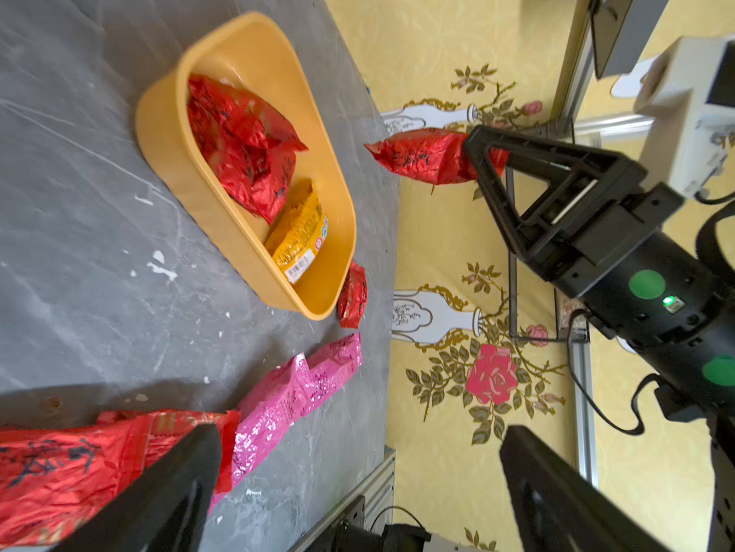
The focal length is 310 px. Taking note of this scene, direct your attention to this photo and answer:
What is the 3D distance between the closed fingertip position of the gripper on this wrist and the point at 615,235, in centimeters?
15.3

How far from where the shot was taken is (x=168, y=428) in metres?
0.205

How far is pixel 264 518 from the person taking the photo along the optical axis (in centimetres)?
33.8

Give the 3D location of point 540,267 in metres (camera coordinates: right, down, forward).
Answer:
(0.099, -0.005, 0.180)

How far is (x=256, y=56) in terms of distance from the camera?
272 mm

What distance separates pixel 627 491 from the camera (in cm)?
61.6

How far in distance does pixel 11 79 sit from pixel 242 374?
0.252 meters

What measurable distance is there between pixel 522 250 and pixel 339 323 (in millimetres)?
362

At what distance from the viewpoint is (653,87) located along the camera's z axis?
0.181 meters

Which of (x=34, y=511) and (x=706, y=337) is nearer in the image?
(x=34, y=511)

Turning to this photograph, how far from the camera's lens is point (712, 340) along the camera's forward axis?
0.163 m

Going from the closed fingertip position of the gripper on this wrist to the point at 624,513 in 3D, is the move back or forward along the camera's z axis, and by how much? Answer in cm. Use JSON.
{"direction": "back", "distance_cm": 3.1}

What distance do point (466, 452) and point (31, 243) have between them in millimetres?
802

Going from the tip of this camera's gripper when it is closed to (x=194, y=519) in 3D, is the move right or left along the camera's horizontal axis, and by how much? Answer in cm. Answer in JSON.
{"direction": "left", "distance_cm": 4.6}

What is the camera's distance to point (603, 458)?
637 mm

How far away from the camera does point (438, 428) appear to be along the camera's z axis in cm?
75.7

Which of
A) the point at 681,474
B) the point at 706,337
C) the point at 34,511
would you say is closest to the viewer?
the point at 34,511

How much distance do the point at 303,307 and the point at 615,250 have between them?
0.753 ft

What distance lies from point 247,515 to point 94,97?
0.361m

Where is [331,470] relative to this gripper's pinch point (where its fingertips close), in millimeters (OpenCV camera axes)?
(-52, 231, 383)

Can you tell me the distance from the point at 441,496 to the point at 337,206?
0.685 meters

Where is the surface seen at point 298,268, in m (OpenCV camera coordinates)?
(-0.079, -0.009, 0.347)

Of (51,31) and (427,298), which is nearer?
(51,31)

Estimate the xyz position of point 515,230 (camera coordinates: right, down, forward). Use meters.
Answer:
(0.084, -0.025, 0.179)

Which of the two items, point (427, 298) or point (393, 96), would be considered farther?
point (427, 298)

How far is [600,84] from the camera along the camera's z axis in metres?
0.634

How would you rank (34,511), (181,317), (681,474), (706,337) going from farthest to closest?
1. (681,474)
2. (181,317)
3. (706,337)
4. (34,511)
